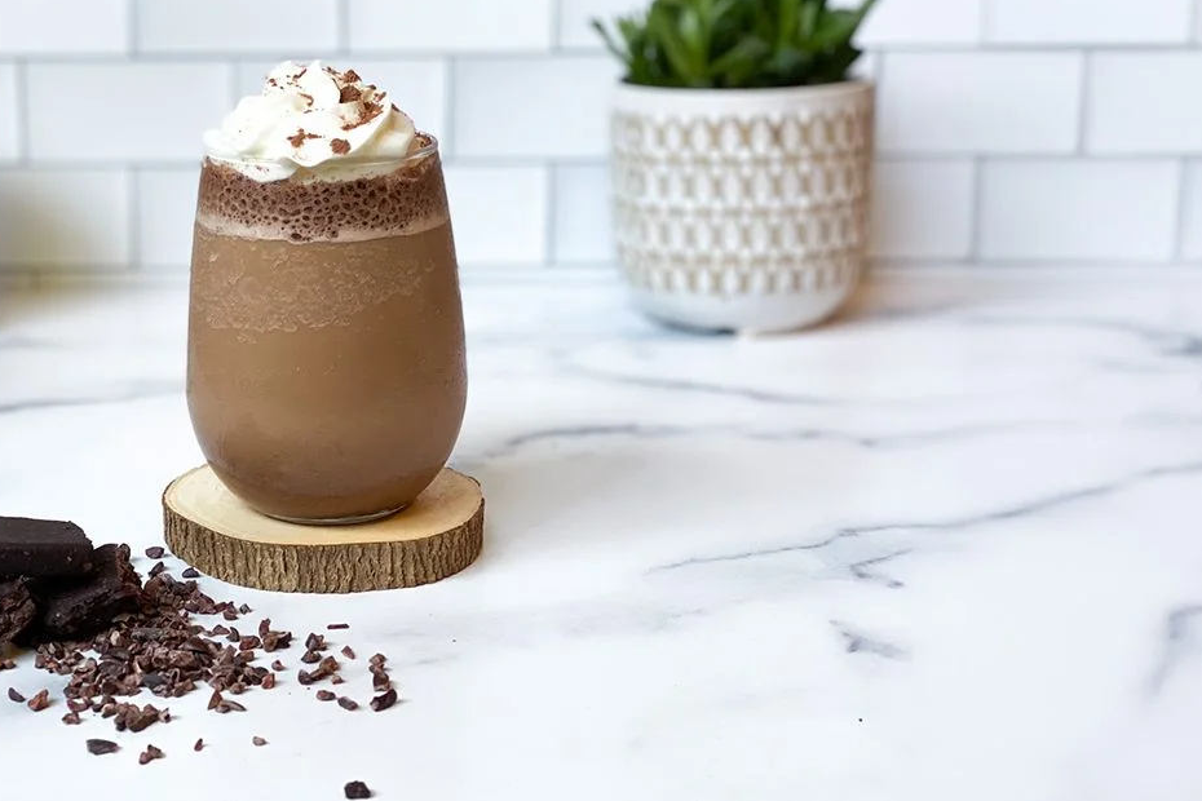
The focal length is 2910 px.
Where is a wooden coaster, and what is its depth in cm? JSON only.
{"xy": [325, 548], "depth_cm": 89.3}
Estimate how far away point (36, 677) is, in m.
0.839
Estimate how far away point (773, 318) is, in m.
1.198
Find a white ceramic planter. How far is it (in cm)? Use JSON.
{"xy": [742, 202], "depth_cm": 117.4}
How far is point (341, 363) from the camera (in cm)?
88.4
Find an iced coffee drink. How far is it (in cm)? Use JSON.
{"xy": [322, 300], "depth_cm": 87.9}
